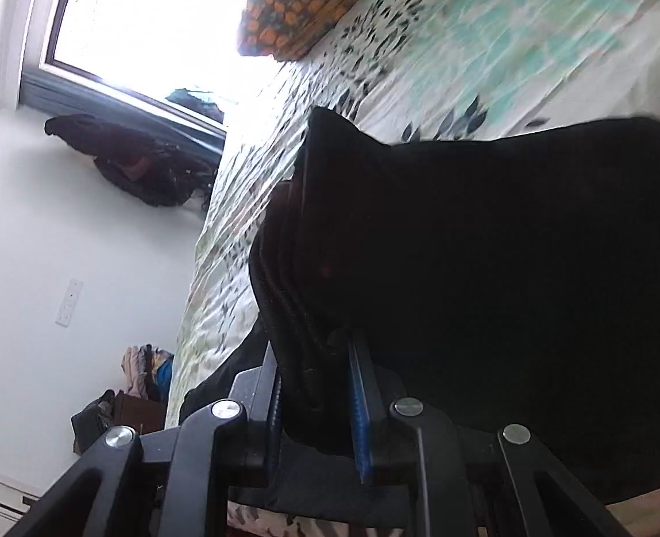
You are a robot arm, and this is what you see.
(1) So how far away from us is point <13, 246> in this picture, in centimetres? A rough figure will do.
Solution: ~163cm
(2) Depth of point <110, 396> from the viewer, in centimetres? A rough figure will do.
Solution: ~154cm
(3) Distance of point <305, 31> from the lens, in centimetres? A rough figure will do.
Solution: ~90cm
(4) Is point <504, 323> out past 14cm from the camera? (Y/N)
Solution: N
